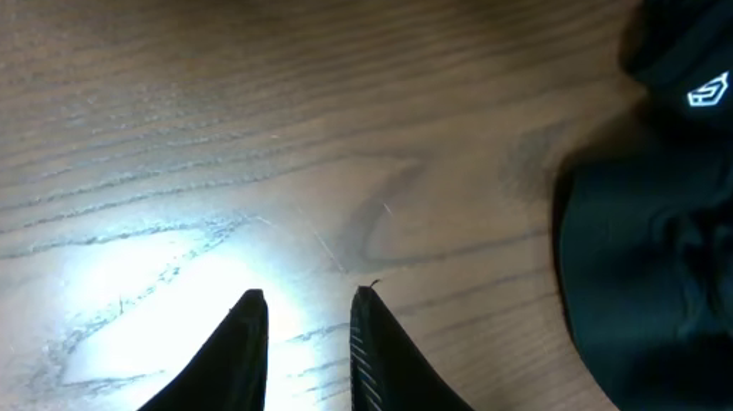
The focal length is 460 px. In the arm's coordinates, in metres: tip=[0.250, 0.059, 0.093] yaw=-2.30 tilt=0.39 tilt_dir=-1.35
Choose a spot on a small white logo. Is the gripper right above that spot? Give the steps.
Small white logo: at (708, 90)
Where the gripper would land: (253, 208)
Gap right in the image: about 0.210 m
Gap up in the image: about 0.052 m
Image right, in the arm's axes = (cos(yaw), sin(yaw)) = (cos(-2.30), sin(-2.30)) = (-0.666, -0.746)
Image up, in the arm's axes = (-sin(yaw), cos(yaw)) = (0.746, -0.666)
Move = gap right * image right + gap up * image up = 0.210 * (-0.666, -0.746) + 0.052 * (0.746, -0.666) = (-0.101, -0.191) m
Goal = tip + move = (0.250, 0.059) + (-0.101, -0.191) = (0.149, -0.132) m
Distance to move = sqrt((-0.101)^2 + (-0.191)^2) = 0.216 m
Lined up (within 0.02 m)? 0.216 >= 0.02, so no
